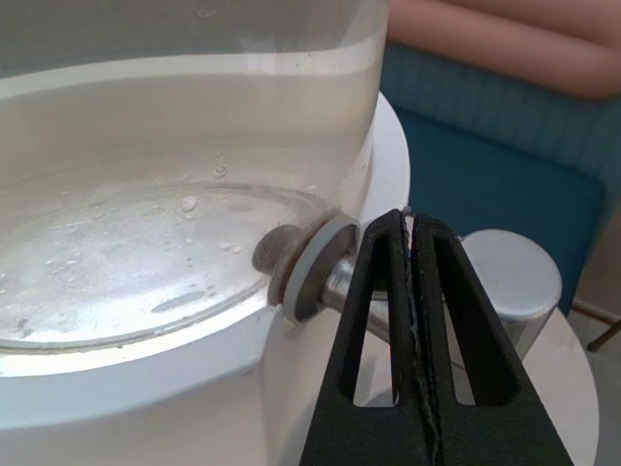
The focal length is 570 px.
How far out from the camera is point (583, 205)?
0.945m

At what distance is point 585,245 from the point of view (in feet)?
3.017

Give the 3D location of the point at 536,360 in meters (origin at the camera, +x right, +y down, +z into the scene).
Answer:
(0.170, 0.096, 0.416)

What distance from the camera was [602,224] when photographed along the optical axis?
3.277 feet

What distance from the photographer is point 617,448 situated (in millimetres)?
1052

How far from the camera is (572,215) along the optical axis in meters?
0.932

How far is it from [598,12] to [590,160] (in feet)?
0.876

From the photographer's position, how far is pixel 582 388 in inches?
15.51

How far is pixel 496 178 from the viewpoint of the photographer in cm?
99.0

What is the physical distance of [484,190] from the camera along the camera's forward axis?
38.37 inches

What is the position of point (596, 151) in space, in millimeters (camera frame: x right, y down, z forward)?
(477, -136, 928)

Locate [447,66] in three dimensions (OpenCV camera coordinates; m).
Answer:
(0.234, -0.281, 0.970)

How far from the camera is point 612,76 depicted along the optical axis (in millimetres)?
806
